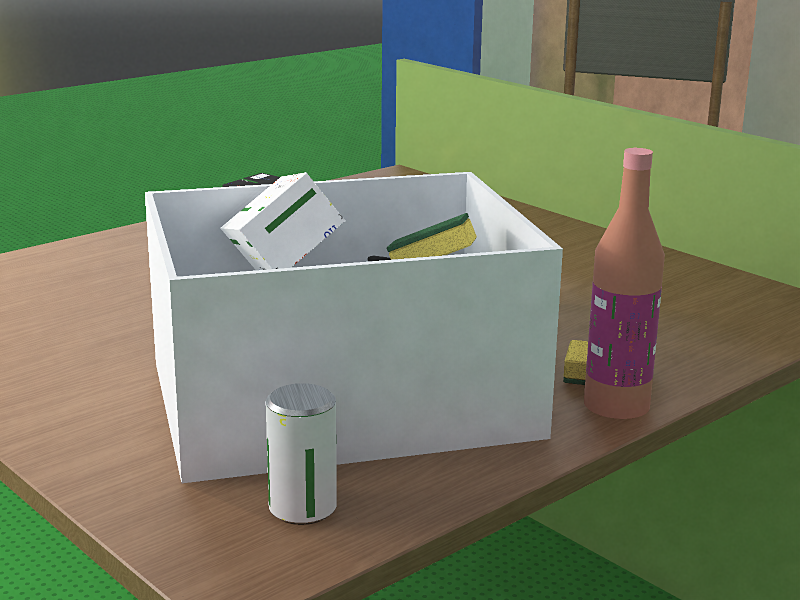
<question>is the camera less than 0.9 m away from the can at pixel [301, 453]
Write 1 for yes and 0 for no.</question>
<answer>0</answer>
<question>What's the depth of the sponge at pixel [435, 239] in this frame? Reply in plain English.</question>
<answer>About 1.37 m from the camera.</answer>
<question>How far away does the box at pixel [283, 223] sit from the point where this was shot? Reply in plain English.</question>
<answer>Depth: 1.31 m.</answer>
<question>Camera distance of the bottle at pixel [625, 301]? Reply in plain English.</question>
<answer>1.34 m.</answer>
